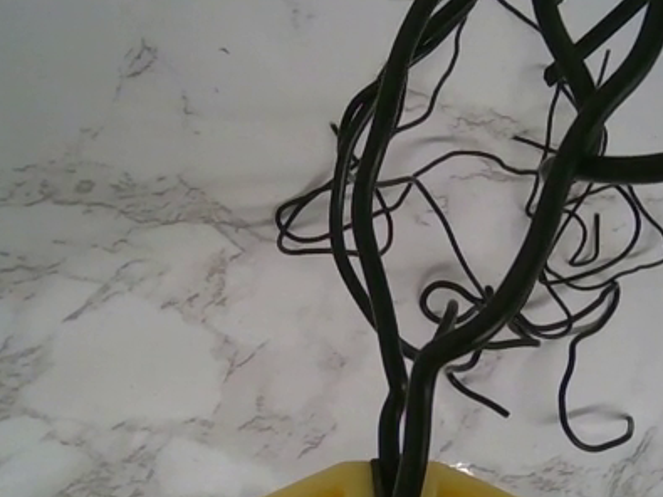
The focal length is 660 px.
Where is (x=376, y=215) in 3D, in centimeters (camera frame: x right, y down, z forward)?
(1.7, -1.2, 24.4)

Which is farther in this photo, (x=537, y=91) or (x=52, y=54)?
(x=537, y=91)

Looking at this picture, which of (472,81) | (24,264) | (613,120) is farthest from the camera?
(613,120)

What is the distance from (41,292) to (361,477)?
15.1 centimetres

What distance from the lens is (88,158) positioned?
210mm

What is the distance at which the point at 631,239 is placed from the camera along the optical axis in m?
0.290

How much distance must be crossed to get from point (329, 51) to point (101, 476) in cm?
16.3

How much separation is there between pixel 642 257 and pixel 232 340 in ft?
0.629

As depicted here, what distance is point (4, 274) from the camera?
0.199 m

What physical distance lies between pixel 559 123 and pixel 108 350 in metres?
0.201

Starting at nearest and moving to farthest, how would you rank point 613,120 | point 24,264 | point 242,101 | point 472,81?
point 24,264 → point 242,101 → point 472,81 → point 613,120

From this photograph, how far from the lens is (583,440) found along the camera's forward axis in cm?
27.4

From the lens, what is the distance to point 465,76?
0.263 m

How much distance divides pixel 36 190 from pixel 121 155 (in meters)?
0.027

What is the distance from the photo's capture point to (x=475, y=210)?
10.26 inches

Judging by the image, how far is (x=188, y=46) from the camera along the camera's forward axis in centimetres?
22.4

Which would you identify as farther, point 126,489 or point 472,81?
point 472,81

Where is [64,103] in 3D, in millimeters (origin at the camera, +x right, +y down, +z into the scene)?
(-81, -44, 209)

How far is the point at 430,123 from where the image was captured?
0.255m

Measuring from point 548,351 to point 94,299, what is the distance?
0.178 metres

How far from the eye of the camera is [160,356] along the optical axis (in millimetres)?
213

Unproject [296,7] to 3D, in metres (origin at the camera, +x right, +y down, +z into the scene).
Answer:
(-0.012, -0.084, 0.238)

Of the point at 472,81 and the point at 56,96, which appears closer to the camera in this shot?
the point at 56,96
